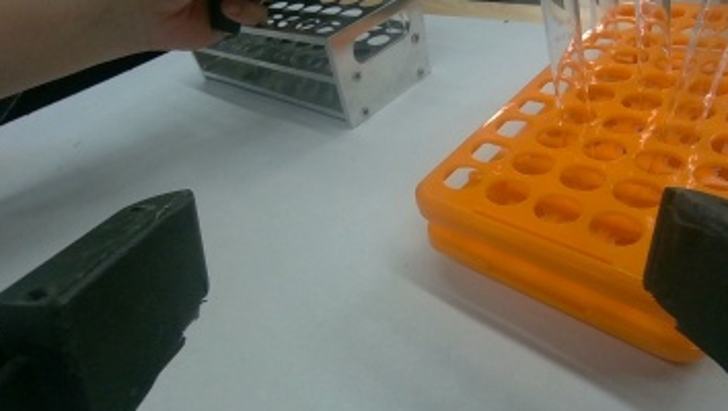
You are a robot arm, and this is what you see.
<question>Can you see whether the surface at column 315, row 387 or the surface at column 284, row 3 is farther from the camera? Format: JSON</question>
<answer>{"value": "surface at column 284, row 3"}</answer>
<question>Estimate the true distance between the surface at column 284, row 3 and the surface at column 694, row 138. Answer in cm. Format: JSON</question>
<answer>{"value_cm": 33.7}</answer>
<question>Say how far the surface at column 675, row 7 is from the surface at column 231, row 27. Answer in cm. Format: JSON</question>
<answer>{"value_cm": 31.7}</answer>
<question>How far is the surface at column 527, row 299 from the surface at column 698, row 282, in cm? Format: JSON</question>
<answer>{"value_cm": 13.3}</answer>
<question>Checking: how far is the surface at column 694, row 138 from my camera right now, in cm? Format: JSON</question>
<answer>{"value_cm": 18.8}</answer>
